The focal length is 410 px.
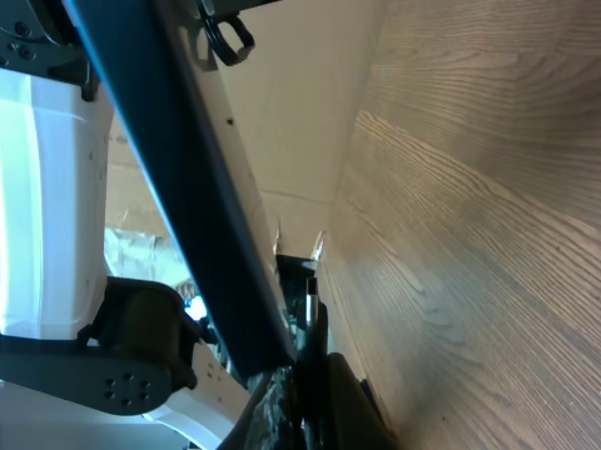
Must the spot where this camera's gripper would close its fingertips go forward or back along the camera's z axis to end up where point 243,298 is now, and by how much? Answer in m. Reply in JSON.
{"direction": "back", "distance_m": 0.051}

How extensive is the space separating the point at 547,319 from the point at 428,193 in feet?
0.798

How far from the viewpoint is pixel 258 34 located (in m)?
0.815

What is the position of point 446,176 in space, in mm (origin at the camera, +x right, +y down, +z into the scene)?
(180, -59, 491)

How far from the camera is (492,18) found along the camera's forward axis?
0.441m

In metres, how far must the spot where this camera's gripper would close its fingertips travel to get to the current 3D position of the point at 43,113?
0.213

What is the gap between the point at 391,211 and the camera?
24.89 inches

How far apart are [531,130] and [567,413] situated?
237mm

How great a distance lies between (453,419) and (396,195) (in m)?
0.326

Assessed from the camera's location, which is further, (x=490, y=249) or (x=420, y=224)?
(x=420, y=224)

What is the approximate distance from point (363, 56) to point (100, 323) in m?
0.745

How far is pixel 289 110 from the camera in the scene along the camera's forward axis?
0.875 metres

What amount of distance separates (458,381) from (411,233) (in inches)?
8.38

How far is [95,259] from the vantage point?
0.286 meters

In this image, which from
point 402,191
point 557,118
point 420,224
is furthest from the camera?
point 402,191

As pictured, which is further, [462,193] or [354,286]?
[354,286]

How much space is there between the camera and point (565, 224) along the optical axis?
12.19 inches

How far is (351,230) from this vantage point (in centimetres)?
80.9

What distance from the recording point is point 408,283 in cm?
54.7

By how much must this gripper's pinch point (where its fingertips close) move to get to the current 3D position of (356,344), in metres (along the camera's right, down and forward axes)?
(0.093, 0.173, 0.607)

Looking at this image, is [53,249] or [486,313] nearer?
[53,249]

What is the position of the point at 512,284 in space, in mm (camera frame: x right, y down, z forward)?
(193, 54, 357)

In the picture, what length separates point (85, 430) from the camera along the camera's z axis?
15.093ft

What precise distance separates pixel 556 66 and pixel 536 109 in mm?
38

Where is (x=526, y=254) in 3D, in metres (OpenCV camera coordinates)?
(0.200, 0.026, 0.347)

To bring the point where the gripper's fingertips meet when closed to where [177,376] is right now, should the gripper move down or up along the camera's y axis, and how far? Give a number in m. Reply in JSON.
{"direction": "down", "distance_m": 0.081}

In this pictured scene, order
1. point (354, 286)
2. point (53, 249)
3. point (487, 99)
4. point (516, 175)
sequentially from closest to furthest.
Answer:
point (53, 249), point (516, 175), point (487, 99), point (354, 286)
